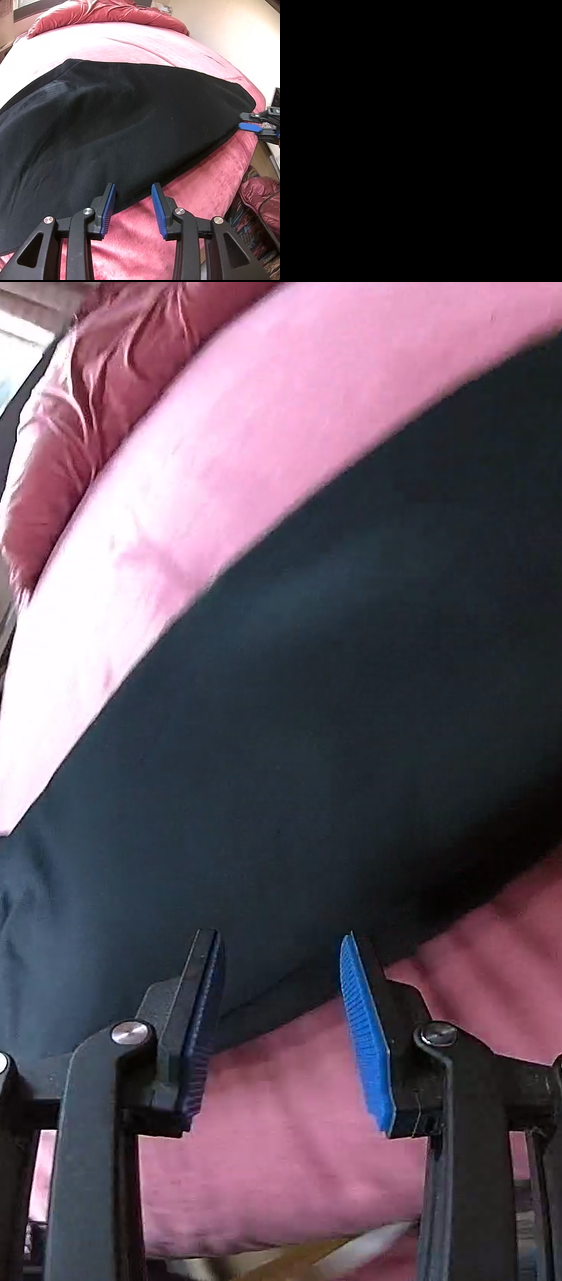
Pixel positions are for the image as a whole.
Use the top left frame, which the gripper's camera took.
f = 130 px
1. Estimate the distance between the camera and the pink bed at pixel (114, 43). No need to be exact. Spell it out.
Thirty-eight centimetres
2. Which one's further back, the surface at (181, 219) or the surface at (70, 47)?
The surface at (70, 47)
3. Depth of the surface at (49, 190) from the viewer? No need to be exact. Spell it out.
Twelve centimetres
4. the depth at the surface at (202, 225)? No need to be exact. Spell it out.
Six centimetres
5. distance from camera to the surface at (197, 163)? No need to be exact. Spell it out.
Nineteen centimetres
6. How far away does the surface at (155, 115) sit from the point where this was shot? No need to be exact. Spell it out.
Twenty centimetres
7. I'm checking: the surface at (225, 113) further than 60 centimetres from the camera?
No
